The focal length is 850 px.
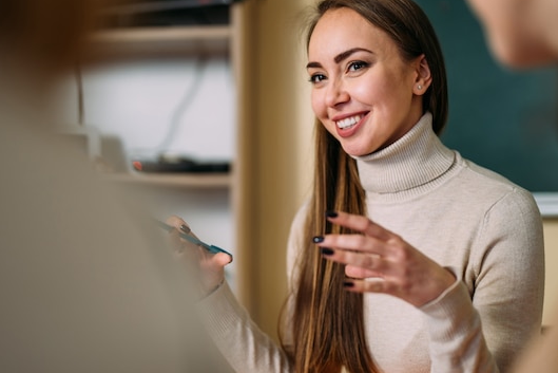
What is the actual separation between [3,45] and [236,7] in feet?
4.65

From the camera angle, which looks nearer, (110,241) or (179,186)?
(110,241)

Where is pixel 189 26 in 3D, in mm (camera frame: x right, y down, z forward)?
(-188, -334, 1793)

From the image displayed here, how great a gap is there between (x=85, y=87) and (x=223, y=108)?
1.55 m

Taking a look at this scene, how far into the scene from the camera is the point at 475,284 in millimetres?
719

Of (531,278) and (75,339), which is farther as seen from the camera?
(531,278)

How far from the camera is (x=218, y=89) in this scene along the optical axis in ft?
6.44

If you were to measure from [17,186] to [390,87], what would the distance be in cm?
45

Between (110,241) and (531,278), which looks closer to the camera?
(110,241)

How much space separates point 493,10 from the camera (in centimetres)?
34

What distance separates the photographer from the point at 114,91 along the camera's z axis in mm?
1976

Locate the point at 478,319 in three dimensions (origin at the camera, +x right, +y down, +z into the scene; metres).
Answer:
(0.14, 0.09, 0.58)

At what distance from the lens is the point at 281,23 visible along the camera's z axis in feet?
6.07

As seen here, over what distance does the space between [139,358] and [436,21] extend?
1383 mm

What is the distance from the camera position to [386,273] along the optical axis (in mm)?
488

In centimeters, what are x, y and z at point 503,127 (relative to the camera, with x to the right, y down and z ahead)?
(44, -12, 167)

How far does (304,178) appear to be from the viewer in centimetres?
181

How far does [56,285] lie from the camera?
34 cm

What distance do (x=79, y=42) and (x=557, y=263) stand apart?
110cm

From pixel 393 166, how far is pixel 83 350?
0.47 meters

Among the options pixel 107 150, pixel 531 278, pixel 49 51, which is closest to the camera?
pixel 49 51

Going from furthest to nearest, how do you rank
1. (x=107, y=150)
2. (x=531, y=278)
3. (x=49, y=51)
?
(x=107, y=150) > (x=531, y=278) > (x=49, y=51)

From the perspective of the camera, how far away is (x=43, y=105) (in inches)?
13.8
